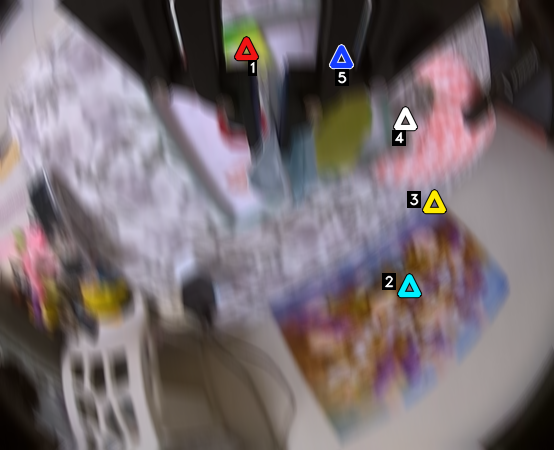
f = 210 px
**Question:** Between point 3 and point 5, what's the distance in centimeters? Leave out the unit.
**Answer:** 67.8

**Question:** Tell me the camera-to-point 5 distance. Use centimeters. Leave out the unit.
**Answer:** 4.8

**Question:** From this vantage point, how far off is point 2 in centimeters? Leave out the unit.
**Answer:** 40.7

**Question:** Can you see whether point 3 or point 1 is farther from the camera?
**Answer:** point 3

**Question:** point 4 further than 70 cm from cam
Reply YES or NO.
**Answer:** NO

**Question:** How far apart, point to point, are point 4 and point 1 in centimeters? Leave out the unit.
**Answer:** 31.9

